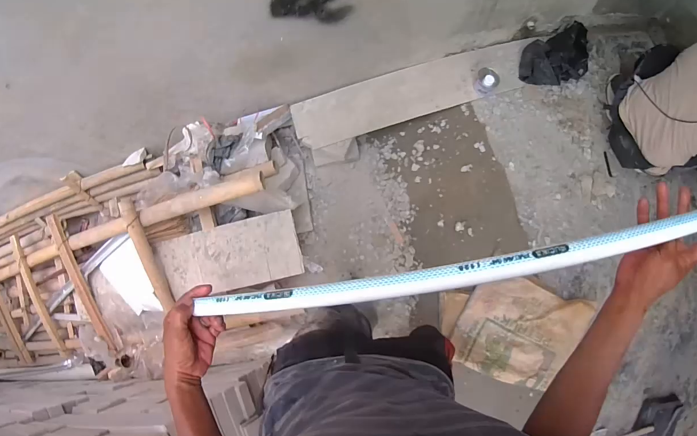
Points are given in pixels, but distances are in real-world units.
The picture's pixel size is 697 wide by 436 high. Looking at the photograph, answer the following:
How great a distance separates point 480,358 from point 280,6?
4.518 feet

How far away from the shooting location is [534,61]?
120.5 cm

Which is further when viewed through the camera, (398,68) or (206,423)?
(398,68)

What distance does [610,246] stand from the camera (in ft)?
0.949

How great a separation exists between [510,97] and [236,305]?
1.373 metres

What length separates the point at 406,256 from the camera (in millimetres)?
1415

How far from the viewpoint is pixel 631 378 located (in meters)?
1.021

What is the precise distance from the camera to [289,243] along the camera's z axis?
1.258 meters

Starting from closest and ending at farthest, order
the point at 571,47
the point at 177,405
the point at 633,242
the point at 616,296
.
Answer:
the point at 633,242 → the point at 616,296 → the point at 177,405 → the point at 571,47

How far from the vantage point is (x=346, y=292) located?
379mm

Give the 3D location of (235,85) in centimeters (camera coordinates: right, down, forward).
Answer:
(-41.4, -47.7, 116.7)

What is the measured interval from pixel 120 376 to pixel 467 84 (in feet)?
6.463

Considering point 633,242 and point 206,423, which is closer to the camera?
point 633,242

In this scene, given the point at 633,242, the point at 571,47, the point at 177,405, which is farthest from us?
the point at 571,47

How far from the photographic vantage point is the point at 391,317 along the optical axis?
136.7cm

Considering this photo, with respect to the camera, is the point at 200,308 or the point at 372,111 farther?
the point at 372,111

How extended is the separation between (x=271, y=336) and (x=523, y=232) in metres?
1.070

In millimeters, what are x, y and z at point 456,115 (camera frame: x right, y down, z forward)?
(439, -425, 1366)

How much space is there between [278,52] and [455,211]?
89.6cm

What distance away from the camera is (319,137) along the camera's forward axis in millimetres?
1364

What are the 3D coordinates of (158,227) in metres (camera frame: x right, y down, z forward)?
(-0.727, 0.034, 1.207)

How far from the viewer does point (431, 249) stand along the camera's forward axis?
4.548 ft

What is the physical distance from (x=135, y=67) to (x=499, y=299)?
154.4 cm
